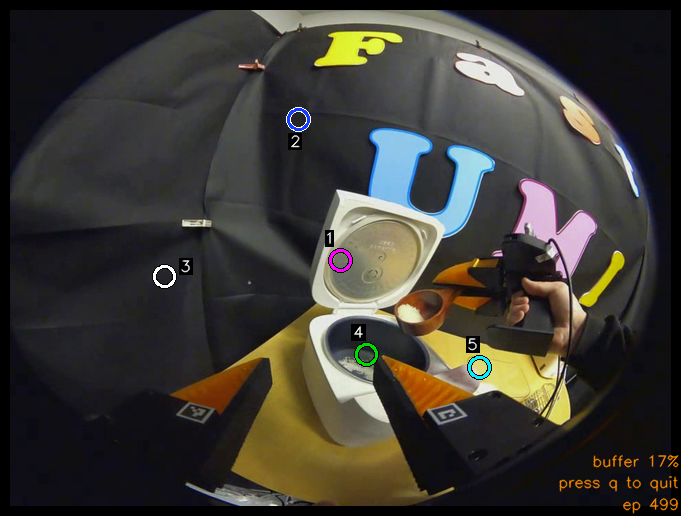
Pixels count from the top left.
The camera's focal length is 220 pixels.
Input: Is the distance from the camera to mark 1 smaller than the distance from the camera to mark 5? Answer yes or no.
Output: yes
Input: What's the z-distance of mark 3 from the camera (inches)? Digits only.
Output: 19.6
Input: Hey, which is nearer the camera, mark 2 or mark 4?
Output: mark 4
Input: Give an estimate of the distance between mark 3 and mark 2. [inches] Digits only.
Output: 26.7
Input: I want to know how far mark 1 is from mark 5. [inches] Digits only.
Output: 24.2
